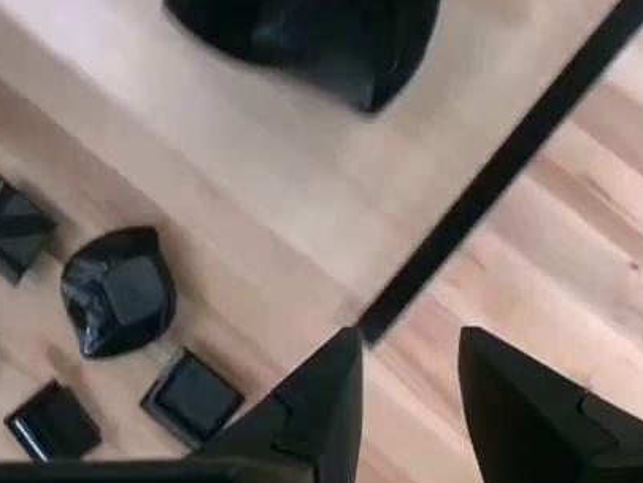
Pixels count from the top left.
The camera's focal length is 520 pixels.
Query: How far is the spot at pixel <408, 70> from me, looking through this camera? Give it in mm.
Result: around 167 mm
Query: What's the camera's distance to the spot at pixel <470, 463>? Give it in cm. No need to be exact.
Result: around 36 cm
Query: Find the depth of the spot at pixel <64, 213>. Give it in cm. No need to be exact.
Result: around 41 cm
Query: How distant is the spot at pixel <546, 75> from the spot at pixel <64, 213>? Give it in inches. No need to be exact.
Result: around 14 in
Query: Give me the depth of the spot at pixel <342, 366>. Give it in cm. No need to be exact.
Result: around 8 cm
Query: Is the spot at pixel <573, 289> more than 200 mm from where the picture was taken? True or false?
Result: true
